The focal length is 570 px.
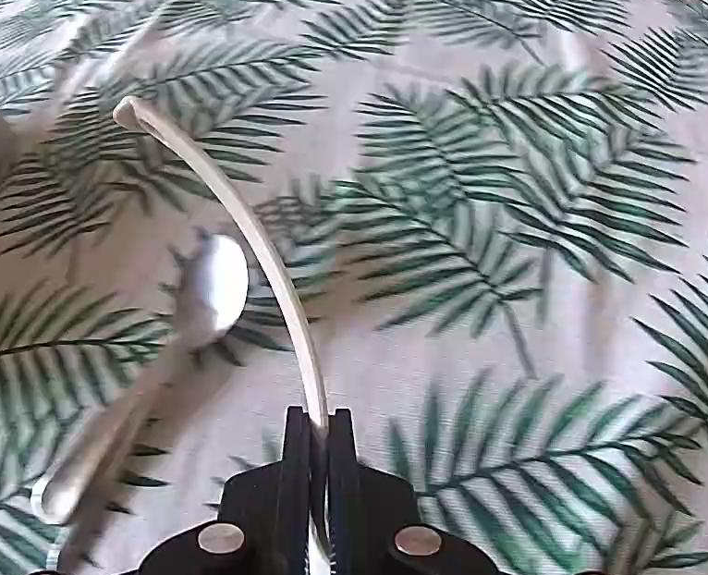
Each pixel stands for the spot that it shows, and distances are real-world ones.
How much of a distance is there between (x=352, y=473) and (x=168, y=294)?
161 millimetres

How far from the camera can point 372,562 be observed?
7.7 cm

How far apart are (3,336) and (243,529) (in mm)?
207

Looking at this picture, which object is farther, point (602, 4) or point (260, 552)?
point (602, 4)

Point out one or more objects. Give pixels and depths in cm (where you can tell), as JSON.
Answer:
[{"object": "white curved spoon", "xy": [228, 191]}, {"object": "metal spoon", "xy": [173, 348], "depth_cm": 21.2}, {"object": "table", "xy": [552, 182], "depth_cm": 25.7}]

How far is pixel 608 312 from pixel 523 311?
36 millimetres

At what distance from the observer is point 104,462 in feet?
0.621

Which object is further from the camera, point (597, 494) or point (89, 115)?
point (89, 115)

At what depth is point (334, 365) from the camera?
210mm

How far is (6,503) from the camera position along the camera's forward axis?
18.1 centimetres

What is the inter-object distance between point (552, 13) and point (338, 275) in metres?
0.268

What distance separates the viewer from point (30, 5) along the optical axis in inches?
18.72

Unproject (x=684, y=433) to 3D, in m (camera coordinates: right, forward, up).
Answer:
(0.122, 0.179, -0.053)

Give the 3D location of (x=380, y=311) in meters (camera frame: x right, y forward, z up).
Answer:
(0.010, 0.222, -0.009)

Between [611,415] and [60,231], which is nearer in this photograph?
[611,415]

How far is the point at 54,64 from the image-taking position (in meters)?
0.371

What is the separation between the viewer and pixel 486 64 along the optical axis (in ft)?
1.042

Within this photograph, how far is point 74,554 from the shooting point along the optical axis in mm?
170
